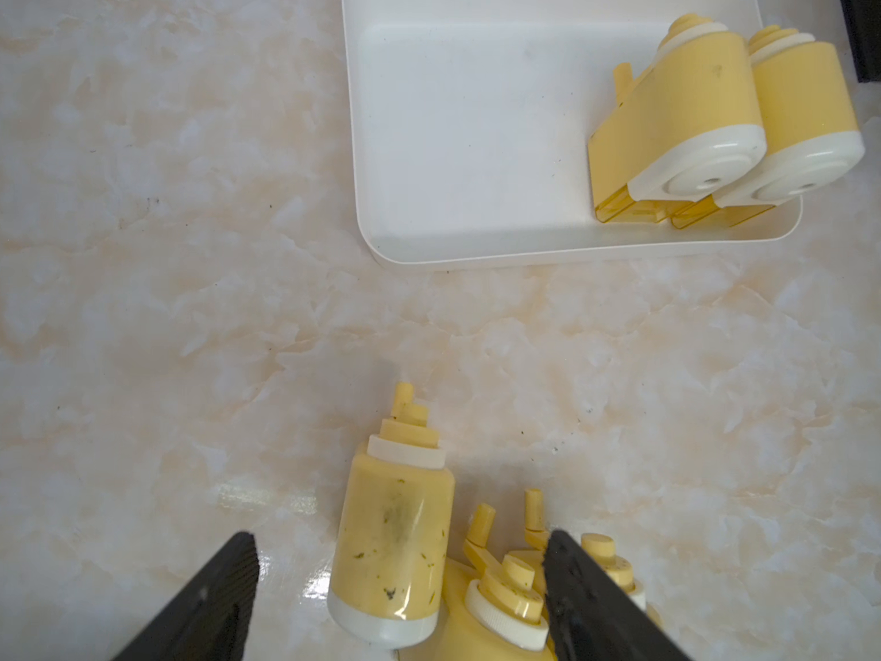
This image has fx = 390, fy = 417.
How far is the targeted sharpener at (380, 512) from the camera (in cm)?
15.7
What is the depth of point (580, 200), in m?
0.27
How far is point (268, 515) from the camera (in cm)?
22.3
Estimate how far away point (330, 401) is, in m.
0.23
